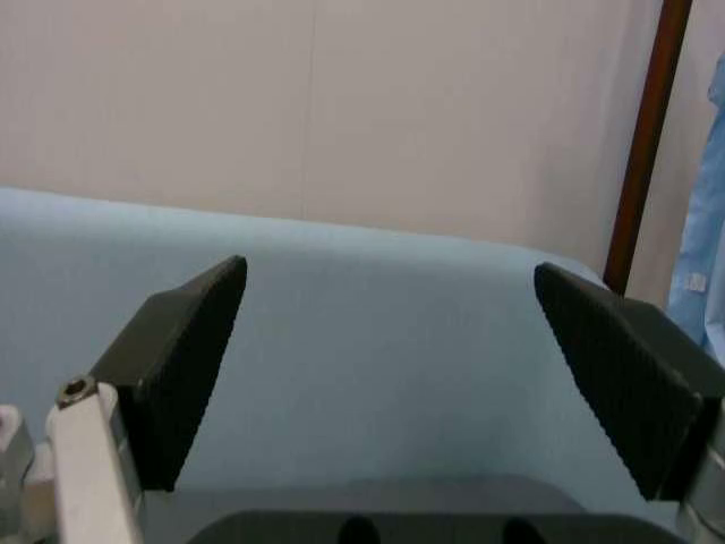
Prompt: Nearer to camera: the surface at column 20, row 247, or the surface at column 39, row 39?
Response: The surface at column 20, row 247.

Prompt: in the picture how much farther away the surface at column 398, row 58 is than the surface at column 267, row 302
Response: 147 millimeters.

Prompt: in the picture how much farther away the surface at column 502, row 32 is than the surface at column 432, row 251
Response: 137 millimeters.

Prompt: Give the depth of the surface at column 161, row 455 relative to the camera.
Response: 80 millimeters.

